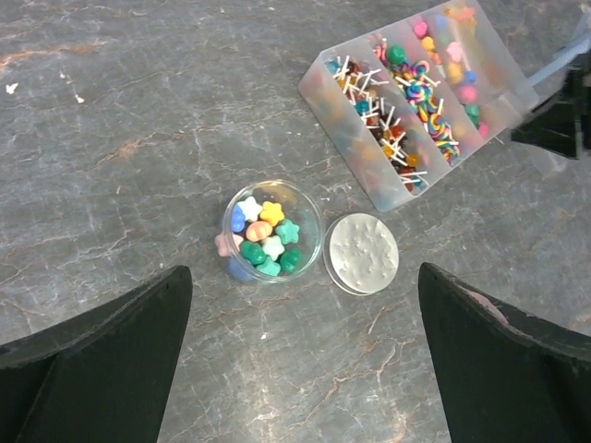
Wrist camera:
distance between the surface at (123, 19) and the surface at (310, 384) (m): 0.38
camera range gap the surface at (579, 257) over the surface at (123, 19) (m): 0.18
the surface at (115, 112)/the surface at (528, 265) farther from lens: surface at (528, 265)
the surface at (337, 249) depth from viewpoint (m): 0.39
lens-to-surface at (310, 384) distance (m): 0.36
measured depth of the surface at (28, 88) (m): 0.33
